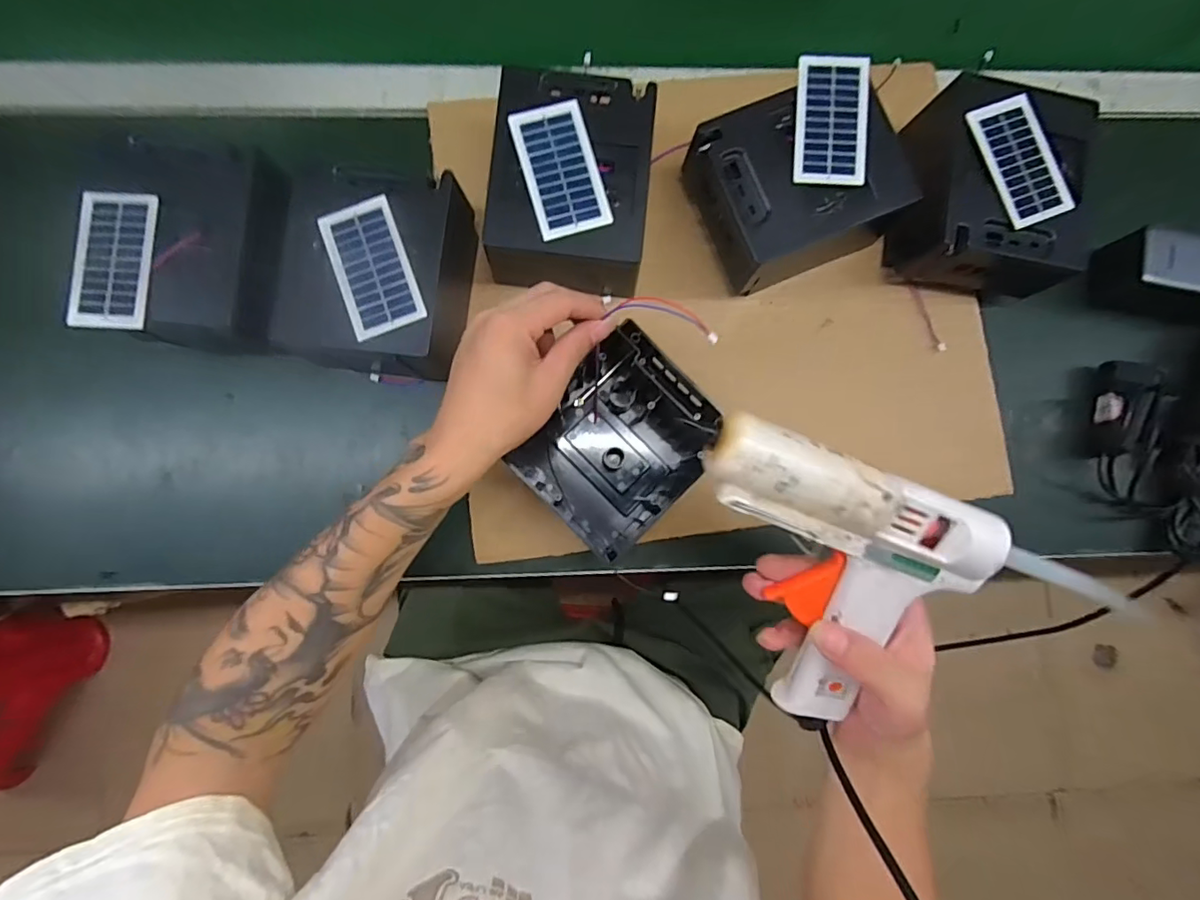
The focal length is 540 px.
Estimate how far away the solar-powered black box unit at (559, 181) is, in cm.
42.2
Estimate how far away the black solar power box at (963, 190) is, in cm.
43.8
